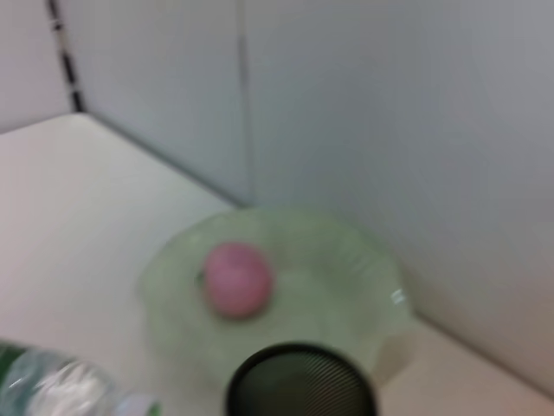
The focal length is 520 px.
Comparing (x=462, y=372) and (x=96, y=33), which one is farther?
(x=96, y=33)

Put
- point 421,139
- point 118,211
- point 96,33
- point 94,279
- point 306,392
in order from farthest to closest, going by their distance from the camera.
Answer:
1. point 96,33
2. point 118,211
3. point 94,279
4. point 421,139
5. point 306,392

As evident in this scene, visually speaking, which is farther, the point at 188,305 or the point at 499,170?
the point at 188,305

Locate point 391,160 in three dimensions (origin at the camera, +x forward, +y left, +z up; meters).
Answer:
(0.422, -0.087, 0.039)

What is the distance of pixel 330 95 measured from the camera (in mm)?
438

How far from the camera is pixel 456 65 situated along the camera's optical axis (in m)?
0.345

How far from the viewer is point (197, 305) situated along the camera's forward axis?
1.499ft

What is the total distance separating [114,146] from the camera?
73.8 centimetres

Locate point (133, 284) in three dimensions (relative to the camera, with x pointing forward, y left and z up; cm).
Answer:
(50.7, 14.4, -7.3)

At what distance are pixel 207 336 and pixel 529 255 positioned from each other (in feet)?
0.861

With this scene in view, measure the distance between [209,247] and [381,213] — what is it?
15.9 centimetres

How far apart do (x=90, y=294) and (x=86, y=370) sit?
0.481 ft

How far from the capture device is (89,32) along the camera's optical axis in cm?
70.8

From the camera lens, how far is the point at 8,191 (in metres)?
0.640

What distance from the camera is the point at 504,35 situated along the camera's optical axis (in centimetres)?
31.5

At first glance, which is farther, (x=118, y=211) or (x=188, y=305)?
(x=118, y=211)

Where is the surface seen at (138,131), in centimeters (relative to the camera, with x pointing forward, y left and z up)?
(74.4, 20.5, 11.0)

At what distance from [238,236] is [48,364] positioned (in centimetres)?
19.3

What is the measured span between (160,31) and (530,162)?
416 mm

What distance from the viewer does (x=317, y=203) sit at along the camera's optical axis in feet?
1.693

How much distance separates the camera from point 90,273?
1.703ft

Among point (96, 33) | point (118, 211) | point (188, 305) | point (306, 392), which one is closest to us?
point (306, 392)

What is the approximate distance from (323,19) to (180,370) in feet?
0.981
